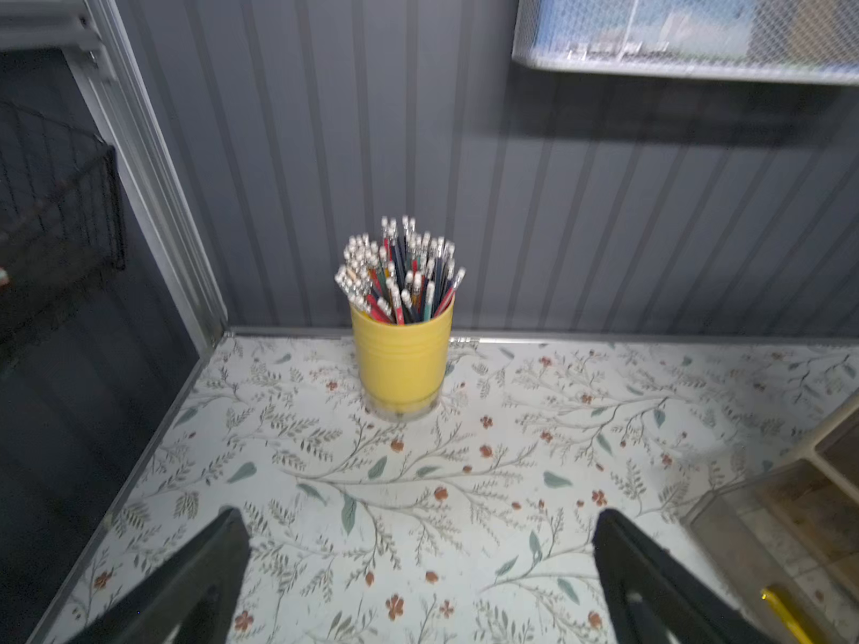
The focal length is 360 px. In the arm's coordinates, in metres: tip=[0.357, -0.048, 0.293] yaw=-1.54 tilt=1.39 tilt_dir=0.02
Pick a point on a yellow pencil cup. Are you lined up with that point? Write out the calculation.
Yellow pencil cup: pixel (400, 354)
Going straight down, the gripper lands: below the image
Gap right in the image ~ -0.012 m
Gap up in the image ~ 0.229 m
Image right, in the arm's axes = (cos(yaw), sin(yaw)) = (cos(-1.54), sin(-1.54)) = (0.031, -1.000)
Image up, in the arm's axes = (-sin(yaw), cos(yaw)) = (1.000, 0.031)
Move = gap right * image right + gap up * image up = -0.012 * (0.031, -1.000) + 0.229 * (1.000, 0.031) = (0.229, 0.019) m
New position = tip + move = (0.357, -0.048) + (0.229, 0.019) = (0.586, -0.029) m
Length of the move = sqrt(0.229**2 + 0.019**2) = 0.230 m
Lined up (within 0.02 m)? 0.230 >= 0.02, so no
